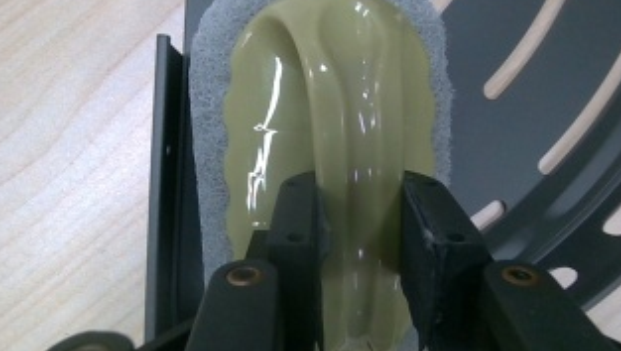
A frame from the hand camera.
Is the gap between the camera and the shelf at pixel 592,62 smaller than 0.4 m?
yes
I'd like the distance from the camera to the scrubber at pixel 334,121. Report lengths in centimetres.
That's 9.2 cm.
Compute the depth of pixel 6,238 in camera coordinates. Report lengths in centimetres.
Somewhere near 15.6 cm.
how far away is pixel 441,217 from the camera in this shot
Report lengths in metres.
About 0.082 m from the camera.
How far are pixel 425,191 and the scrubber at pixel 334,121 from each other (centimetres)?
approx 2.5 cm
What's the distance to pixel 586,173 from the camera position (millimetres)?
179 mm from the camera.
